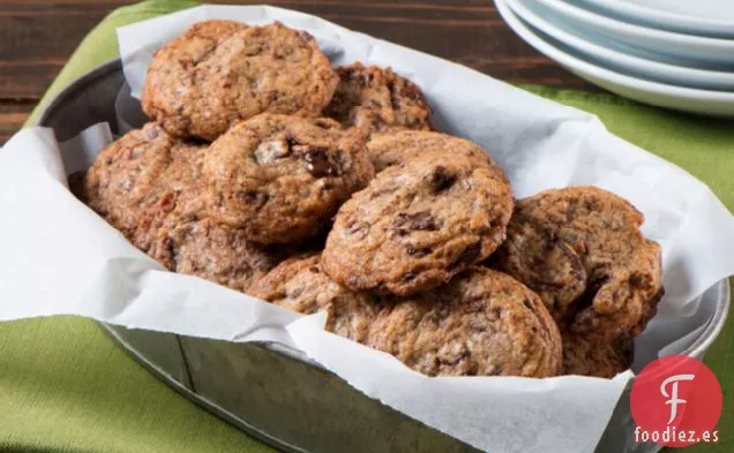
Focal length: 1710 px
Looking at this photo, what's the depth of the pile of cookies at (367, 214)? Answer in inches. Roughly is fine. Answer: 25 inches
